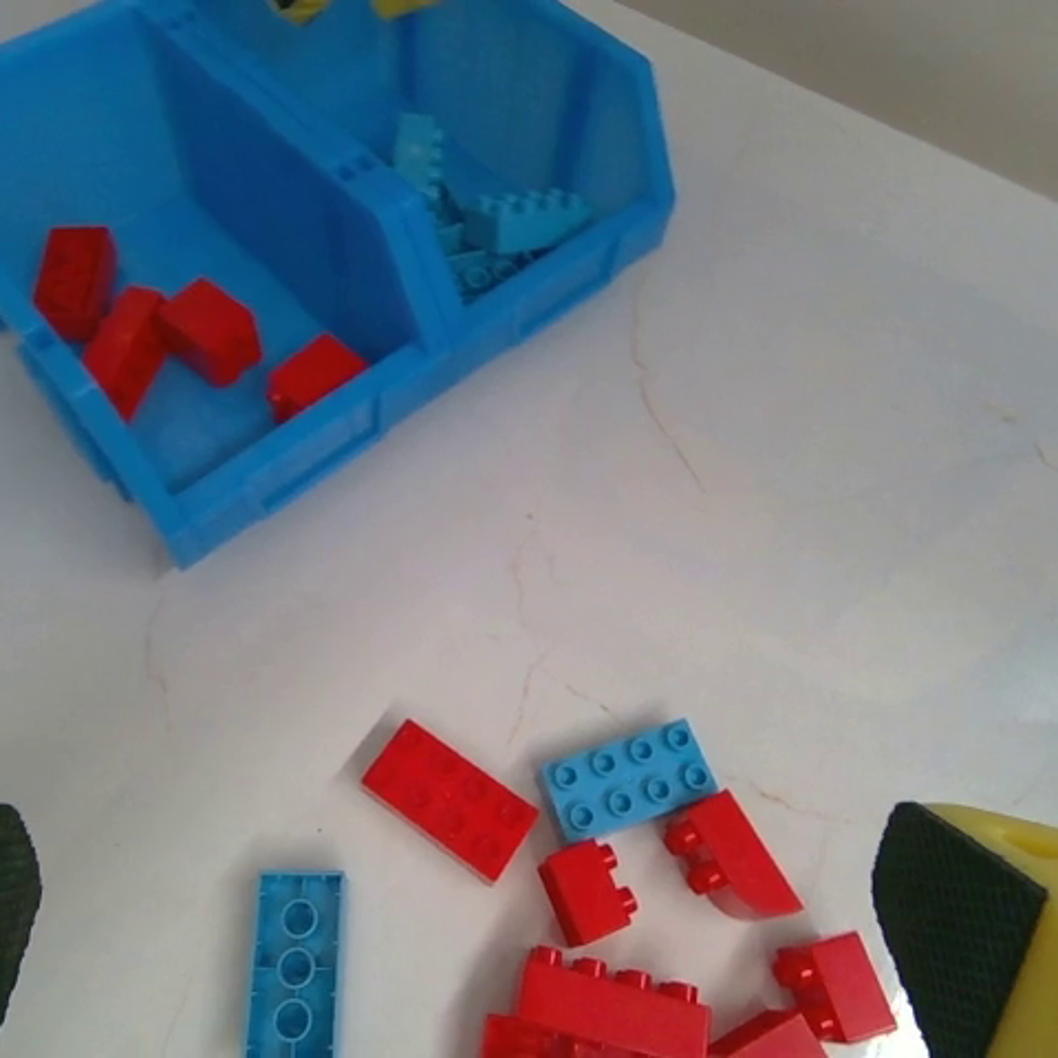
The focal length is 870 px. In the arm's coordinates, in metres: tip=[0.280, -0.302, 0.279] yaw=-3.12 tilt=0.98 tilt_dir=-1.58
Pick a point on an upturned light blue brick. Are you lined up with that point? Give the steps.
Upturned light blue brick: pixel (298, 962)
Spot straight below the gripper: (433, 982)
Gap right in the image ~ -0.048 m
Gap up in the image ~ 0.006 m
Image right, in the arm's axes = (cos(yaw), sin(yaw)) = (cos(-3.12), sin(-3.12)) = (-1.000, -0.022)
Image up, in the arm's axes = (-sin(yaw), cos(yaw)) = (0.022, -1.000)
Move = gap right * image right + gap up * image up = -0.048 * (-1.000, -0.022) + 0.006 * (0.022, -1.000) = (0.048, -0.005) m
New position = tip + move = (0.280, -0.302) + (0.048, -0.005) = (0.328, -0.307) m
Distance to move = sqrt(0.048**2 + (-0.005)**2) = 0.048 m
Lined up (within 0.02 m)? 0.048 >= 0.02, so no
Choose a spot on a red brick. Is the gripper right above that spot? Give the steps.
Red brick: pixel (452, 796)
Spot straight below the gripper: (433, 982)
Gap right in the image ~ 0.007 m
Gap up in the image ~ 0.063 m
Image right, in the arm's axes = (cos(yaw), sin(yaw)) = (cos(-3.12), sin(-3.12)) = (-1.000, -0.022)
Image up, in the arm's axes = (-sin(yaw), cos(yaw)) = (0.022, -1.000)
Move = gap right * image right + gap up * image up = 0.007 * (-1.000, -0.022) + 0.063 * (0.022, -1.000) = (-0.006, -0.063) m
New position = tip + move = (0.280, -0.302) + (-0.006, -0.063) = (0.274, -0.365) m
Distance to move = sqrt((-0.006)**2 + (-0.063)**2) = 0.063 m
Lined up (within 0.02 m)? 0.063 >= 0.02, so no
